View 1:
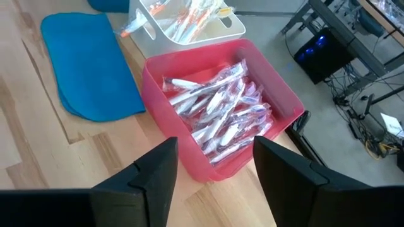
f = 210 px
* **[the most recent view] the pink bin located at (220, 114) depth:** 13.0 inches
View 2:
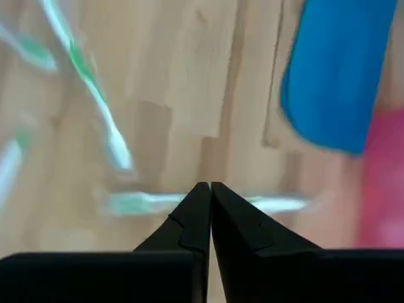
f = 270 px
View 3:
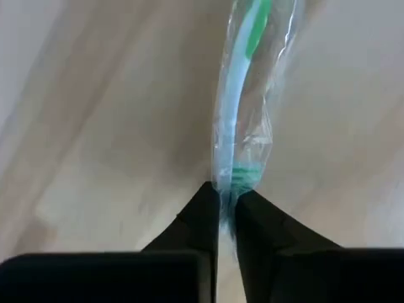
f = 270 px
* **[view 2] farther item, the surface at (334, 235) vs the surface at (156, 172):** The surface at (334, 235)
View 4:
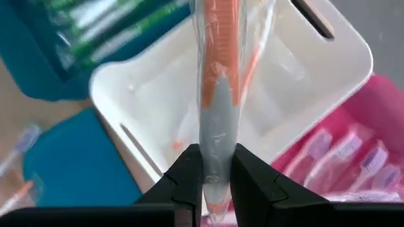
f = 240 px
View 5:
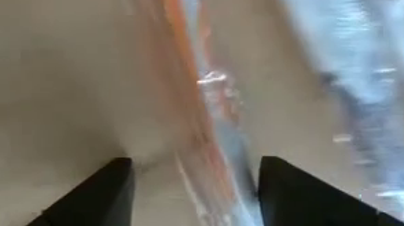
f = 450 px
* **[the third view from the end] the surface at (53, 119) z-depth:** 4.1 inches
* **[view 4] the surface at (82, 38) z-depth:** 9.8 inches
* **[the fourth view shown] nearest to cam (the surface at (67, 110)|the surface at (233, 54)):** The surface at (233, 54)
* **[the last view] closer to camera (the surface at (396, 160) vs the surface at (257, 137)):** The surface at (257, 137)
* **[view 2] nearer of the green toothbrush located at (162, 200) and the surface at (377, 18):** The green toothbrush located at (162, 200)
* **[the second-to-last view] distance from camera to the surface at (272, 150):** 7.3 inches
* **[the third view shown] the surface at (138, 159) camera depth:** 4.3 inches
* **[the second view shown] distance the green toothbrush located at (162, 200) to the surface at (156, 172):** 0.9 inches
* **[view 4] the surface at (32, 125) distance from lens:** 10.0 inches
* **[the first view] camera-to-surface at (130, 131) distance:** 11.1 inches
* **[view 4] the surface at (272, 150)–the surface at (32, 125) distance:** 9.7 inches
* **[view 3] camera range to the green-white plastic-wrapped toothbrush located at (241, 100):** 4.0 inches
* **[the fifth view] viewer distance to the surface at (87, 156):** 4.0 inches
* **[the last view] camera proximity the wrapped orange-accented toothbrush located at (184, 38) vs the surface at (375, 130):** The wrapped orange-accented toothbrush located at (184, 38)
